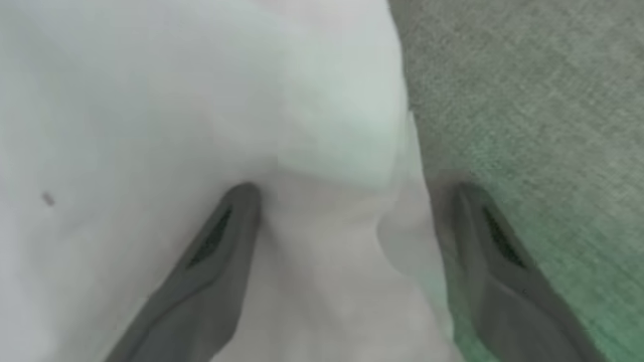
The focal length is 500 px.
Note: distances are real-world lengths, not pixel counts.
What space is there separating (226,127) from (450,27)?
0.044 meters

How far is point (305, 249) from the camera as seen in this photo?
0.094m

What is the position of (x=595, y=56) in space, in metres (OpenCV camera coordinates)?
(0.049, -0.022, 0.086)

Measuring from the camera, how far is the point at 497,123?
0.290 feet

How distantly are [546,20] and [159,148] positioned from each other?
0.074m

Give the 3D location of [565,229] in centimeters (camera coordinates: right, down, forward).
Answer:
(4.4, 0.9, 9.0)

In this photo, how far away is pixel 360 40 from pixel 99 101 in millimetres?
48

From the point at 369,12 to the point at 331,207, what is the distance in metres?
0.035

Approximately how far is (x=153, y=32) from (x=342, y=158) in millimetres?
39

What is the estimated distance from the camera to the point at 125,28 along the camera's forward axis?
0.085 metres

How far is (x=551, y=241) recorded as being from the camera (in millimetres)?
90

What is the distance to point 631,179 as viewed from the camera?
3.47 inches

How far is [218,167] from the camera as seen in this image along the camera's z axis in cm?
9.2

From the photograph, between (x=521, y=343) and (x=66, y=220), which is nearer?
(x=521, y=343)

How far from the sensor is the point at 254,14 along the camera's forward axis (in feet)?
0.266

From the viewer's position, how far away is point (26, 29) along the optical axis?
87 millimetres

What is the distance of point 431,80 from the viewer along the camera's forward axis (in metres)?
0.088

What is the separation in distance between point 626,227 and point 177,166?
8.2 cm

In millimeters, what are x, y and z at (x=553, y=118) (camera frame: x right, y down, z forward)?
(42, -11, 88)
